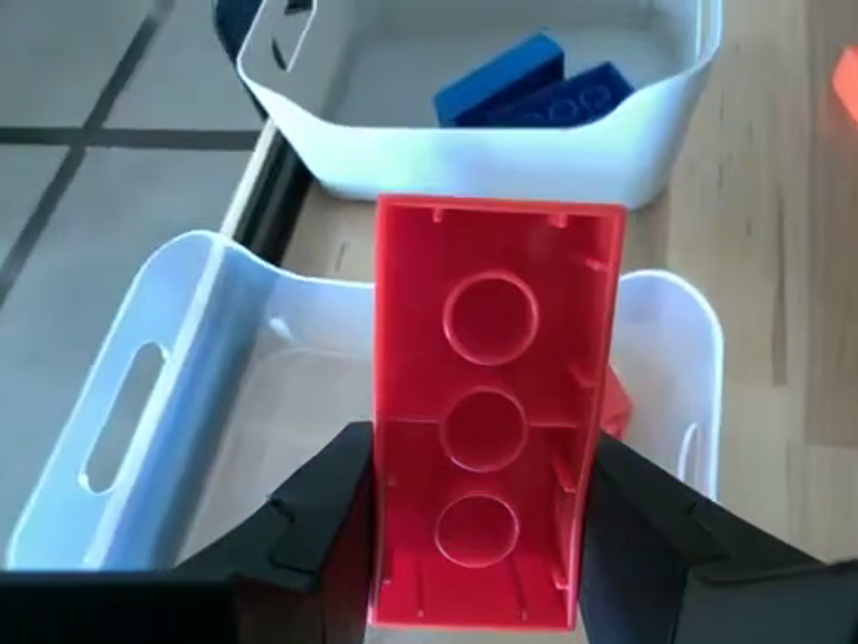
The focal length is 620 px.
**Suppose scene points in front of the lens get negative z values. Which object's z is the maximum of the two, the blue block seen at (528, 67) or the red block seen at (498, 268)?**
The red block

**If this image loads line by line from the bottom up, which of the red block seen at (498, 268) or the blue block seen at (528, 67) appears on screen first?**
The red block

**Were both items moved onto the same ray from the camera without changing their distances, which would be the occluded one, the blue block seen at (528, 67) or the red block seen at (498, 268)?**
The blue block

